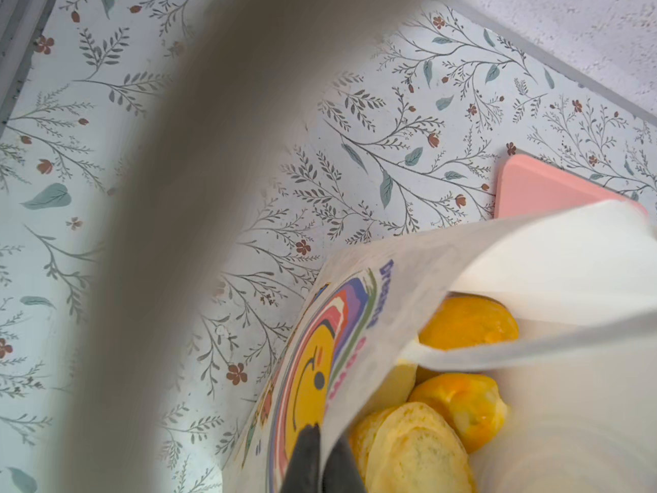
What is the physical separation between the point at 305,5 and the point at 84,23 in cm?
21.2

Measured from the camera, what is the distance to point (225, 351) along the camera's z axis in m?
0.306

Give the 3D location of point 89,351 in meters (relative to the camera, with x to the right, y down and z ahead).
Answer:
(-0.194, 0.080, 0.273)

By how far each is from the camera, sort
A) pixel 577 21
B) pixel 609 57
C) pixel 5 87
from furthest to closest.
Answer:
pixel 609 57, pixel 577 21, pixel 5 87

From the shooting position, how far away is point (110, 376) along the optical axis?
0.276m

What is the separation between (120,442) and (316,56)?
0.388 meters

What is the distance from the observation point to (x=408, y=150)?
39.5 cm

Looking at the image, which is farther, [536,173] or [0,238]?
[536,173]

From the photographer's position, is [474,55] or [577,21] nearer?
[474,55]

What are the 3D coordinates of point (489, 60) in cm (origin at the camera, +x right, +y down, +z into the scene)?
(20.9, -22.6, 45.3)

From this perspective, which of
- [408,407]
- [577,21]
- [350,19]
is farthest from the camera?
[577,21]

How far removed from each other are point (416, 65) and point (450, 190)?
0.480 feet

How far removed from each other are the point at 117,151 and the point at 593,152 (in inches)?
23.62

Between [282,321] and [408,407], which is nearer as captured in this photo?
[408,407]

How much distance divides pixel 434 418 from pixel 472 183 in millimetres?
296

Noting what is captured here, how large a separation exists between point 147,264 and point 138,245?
0.055 ft

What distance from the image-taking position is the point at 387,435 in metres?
0.181

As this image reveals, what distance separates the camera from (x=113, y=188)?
11.54 inches

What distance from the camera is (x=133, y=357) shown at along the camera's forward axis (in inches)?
11.12

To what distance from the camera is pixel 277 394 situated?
16.8 centimetres

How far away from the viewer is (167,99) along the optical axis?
31.6 centimetres

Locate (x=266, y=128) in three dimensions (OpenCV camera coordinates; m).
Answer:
(-0.063, -0.111, 0.344)

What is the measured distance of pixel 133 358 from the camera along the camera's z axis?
282 millimetres
